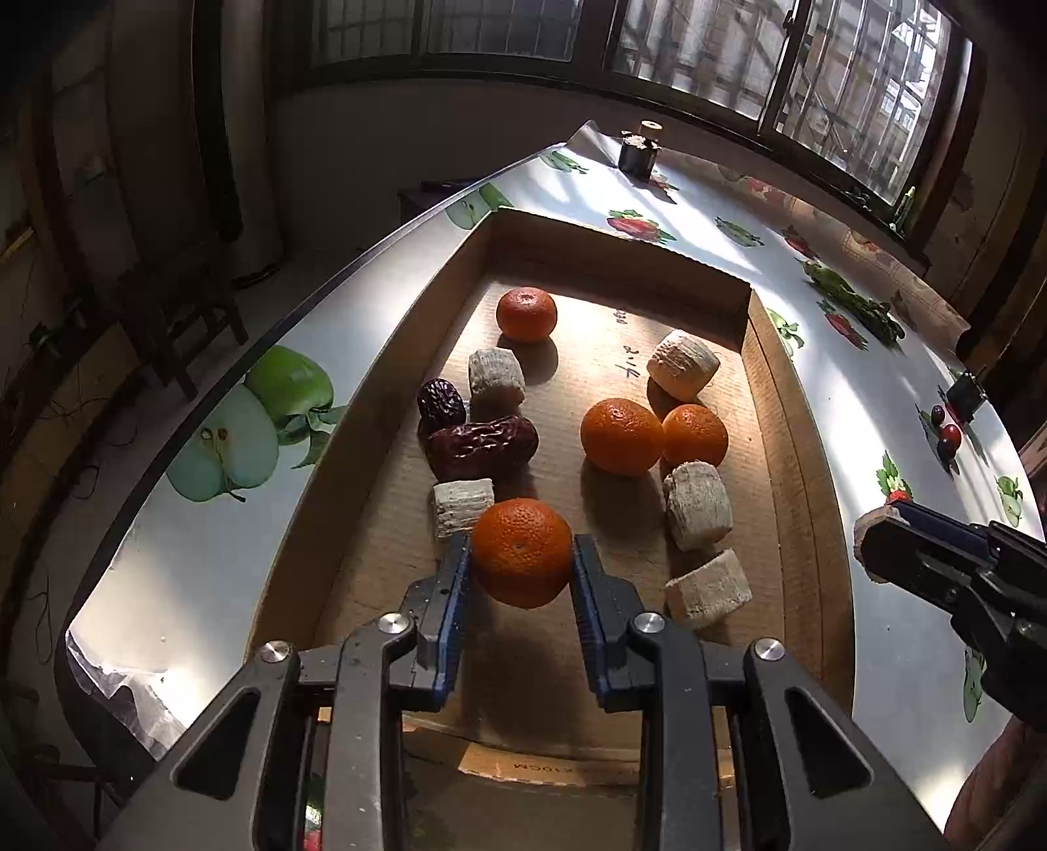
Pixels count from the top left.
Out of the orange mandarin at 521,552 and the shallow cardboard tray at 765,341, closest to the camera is the orange mandarin.
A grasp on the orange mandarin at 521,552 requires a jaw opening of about 2.8 cm.
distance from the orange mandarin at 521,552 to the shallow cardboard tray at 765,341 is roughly 22.2 cm
